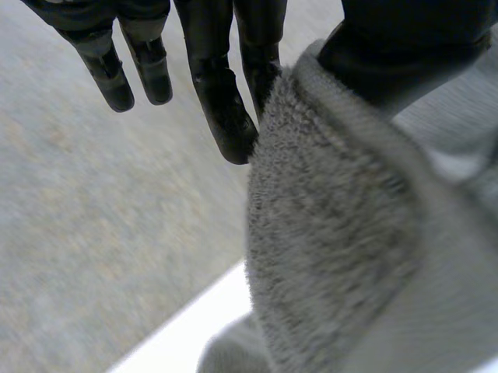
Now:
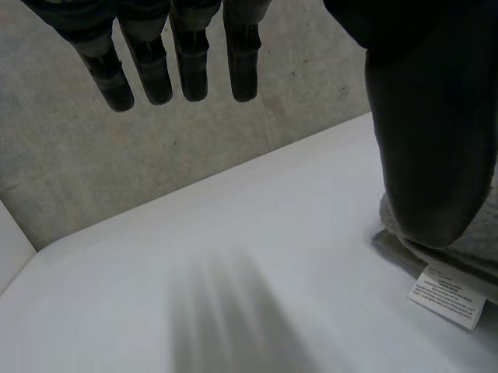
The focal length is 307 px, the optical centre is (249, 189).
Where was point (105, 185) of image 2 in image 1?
[99, 330]
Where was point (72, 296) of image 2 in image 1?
out of view
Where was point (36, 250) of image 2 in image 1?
out of view
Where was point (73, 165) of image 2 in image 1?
[57, 318]
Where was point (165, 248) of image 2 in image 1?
out of view
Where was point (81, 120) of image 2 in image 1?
[61, 262]
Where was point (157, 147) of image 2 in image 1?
[151, 268]
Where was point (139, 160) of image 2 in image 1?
[134, 288]
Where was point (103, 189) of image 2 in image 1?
[98, 336]
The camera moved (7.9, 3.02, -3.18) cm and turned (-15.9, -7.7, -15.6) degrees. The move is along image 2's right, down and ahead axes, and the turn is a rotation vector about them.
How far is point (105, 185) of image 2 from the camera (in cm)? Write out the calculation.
Same point in image 1: (99, 330)
Lens distortion: small
With the camera's turn undone = (99, 330) rotated by (15.9, 7.7, 15.6) degrees = (137, 199)
Disparity in x = 137 - 105 = 32 px
Pixels from centre = 137 - 249 = -112 px
Depth = (focal length * move right - pixels from centre * move ahead) / disparity = (307 * 7.9 - (-112) * (-3.18)) / 32 = (2425.3 - 356.16) / 32 = 2069.14 / 32 = 64.7 cm
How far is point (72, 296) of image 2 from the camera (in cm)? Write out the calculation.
Same point in image 1: out of view, so can't triangulate
Estimated depth: about 42.9 cm
